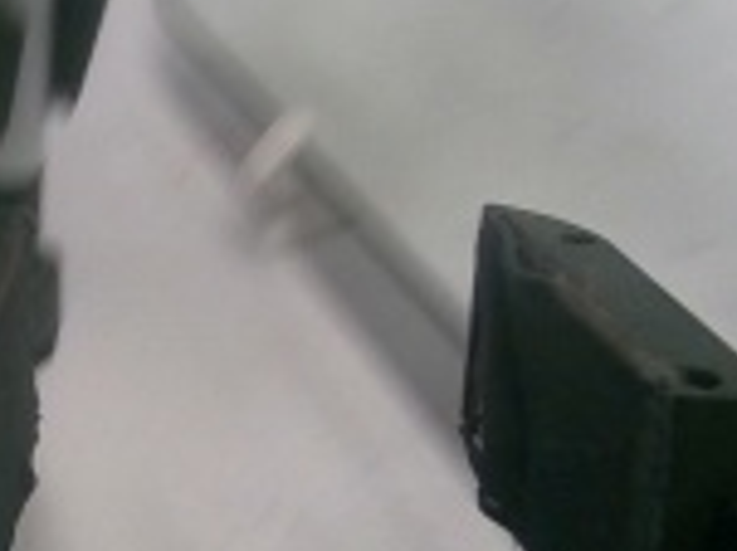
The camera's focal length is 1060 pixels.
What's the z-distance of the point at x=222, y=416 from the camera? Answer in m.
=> Around 0.252 m
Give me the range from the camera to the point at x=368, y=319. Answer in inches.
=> Around 10.6 in
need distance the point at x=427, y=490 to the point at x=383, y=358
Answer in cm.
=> Around 3.8 cm
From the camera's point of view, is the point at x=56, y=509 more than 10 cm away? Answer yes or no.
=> Yes
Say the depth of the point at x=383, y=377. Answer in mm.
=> Around 257 mm
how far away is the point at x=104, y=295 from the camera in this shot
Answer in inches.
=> Around 11.1 in
